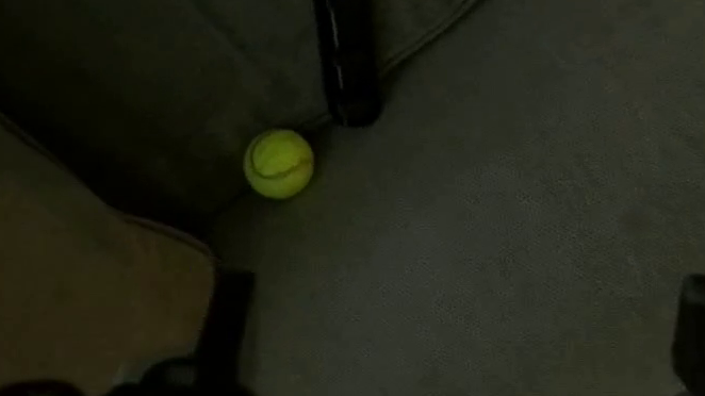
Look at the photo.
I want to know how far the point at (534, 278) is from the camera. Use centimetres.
56.6
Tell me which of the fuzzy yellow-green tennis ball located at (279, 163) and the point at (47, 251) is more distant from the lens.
fuzzy yellow-green tennis ball located at (279, 163)
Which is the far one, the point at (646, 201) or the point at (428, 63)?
point at (428, 63)
